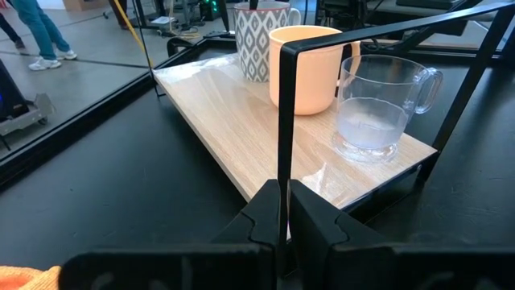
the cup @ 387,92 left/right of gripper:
right
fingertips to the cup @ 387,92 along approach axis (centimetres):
12
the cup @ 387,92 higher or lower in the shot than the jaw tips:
higher
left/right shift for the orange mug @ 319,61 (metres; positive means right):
+0.05
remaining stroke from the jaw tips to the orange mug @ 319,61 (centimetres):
20
